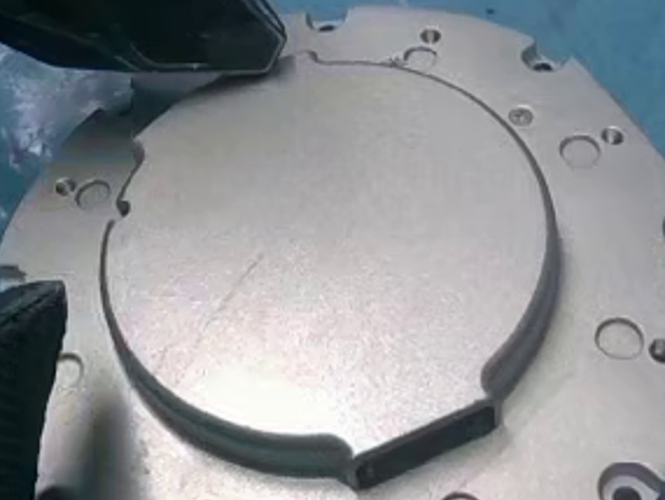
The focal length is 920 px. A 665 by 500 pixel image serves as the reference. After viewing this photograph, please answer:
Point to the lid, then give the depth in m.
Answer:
[351, 344], 0.100 m

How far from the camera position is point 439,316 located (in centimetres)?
10.1

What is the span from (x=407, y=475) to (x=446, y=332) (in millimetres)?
15

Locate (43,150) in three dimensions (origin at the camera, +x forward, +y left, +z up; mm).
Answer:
(178, 57, 19)

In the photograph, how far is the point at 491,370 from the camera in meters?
0.099

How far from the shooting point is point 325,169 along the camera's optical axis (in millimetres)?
115

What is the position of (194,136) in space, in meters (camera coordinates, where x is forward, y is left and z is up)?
(0.121, 0.018, 0.015)

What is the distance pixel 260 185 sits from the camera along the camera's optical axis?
0.115 meters

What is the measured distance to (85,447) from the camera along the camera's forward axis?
0.102 m

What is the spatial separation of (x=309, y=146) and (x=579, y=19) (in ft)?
0.293

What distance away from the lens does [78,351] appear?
10.8 cm

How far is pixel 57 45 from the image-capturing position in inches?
5.01

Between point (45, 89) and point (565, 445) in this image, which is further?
point (45, 89)

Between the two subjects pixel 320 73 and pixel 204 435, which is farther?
pixel 320 73

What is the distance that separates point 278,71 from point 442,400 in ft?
0.174

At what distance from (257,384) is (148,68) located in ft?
0.170

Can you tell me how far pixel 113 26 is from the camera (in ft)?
0.411

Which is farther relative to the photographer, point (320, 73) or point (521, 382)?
point (320, 73)
